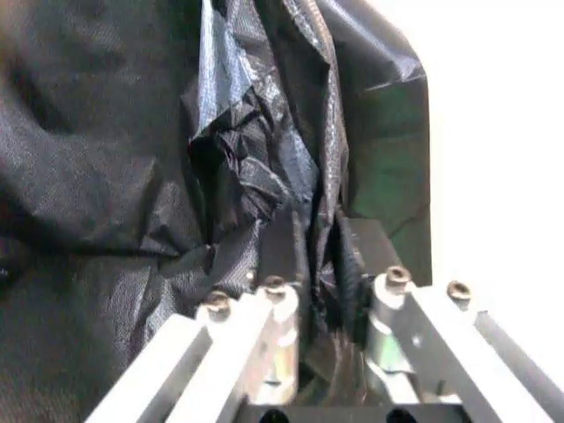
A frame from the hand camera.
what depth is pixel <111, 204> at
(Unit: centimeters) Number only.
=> 16.6
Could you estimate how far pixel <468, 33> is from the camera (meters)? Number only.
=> 0.173
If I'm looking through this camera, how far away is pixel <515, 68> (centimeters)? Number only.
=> 17.5
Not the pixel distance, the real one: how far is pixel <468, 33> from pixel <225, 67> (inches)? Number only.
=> 5.9
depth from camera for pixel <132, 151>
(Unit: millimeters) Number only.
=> 165
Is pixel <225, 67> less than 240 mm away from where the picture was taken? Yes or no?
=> Yes
